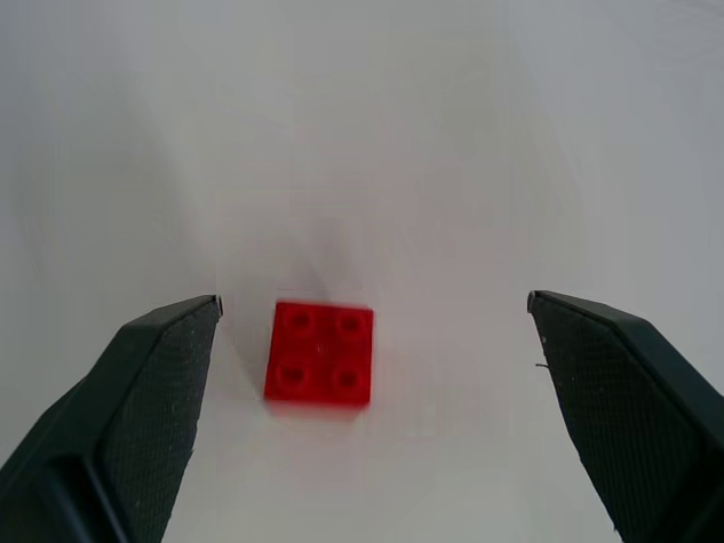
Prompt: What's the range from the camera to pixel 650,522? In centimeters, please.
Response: 6.5 centimeters

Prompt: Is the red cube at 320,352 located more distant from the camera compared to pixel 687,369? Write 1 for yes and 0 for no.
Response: 1

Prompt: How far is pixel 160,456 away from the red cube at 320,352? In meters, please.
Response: 0.065 meters

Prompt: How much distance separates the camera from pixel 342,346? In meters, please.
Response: 0.135 meters

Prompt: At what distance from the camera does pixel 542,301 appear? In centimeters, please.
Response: 9.7 centimeters

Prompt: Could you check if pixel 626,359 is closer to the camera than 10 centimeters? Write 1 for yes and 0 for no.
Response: 1

